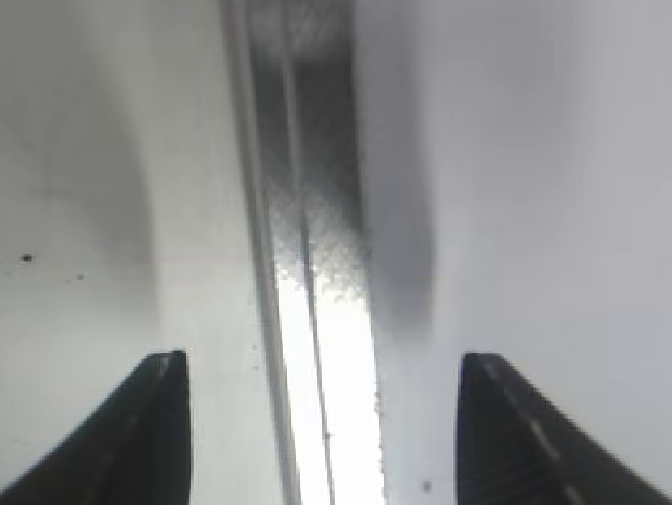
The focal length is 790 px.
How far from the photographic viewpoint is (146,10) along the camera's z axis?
12.3 cm

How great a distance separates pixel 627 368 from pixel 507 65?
7.1cm

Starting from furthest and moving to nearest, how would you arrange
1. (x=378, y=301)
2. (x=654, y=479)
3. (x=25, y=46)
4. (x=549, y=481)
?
1. (x=654, y=479)
2. (x=378, y=301)
3. (x=25, y=46)
4. (x=549, y=481)

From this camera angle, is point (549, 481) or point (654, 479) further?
point (654, 479)

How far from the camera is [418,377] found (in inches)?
6.21

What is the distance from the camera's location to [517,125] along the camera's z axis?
0.140 meters

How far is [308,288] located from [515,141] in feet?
0.148

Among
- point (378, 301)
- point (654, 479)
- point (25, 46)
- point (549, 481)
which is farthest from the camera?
point (654, 479)

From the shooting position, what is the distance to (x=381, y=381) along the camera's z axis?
15.6 centimetres

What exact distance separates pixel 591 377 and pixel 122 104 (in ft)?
0.351

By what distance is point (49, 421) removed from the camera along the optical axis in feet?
0.493

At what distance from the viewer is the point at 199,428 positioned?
15.8 cm

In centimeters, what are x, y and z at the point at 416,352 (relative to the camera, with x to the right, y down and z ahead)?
(1.5, 1.9, 15.5)

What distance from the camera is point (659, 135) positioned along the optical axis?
147 mm

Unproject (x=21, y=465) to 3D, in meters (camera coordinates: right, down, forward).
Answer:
(-0.060, 0.040, 0.153)

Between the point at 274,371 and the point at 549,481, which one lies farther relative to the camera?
the point at 274,371

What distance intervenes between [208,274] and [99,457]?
60 mm

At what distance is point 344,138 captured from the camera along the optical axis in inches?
5.28

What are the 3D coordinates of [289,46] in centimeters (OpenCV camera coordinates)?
(-0.8, -3.3, 12.6)

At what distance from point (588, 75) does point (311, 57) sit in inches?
1.93

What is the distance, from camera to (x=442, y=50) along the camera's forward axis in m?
0.131

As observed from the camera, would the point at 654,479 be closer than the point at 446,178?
No

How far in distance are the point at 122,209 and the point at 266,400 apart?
0.049 m
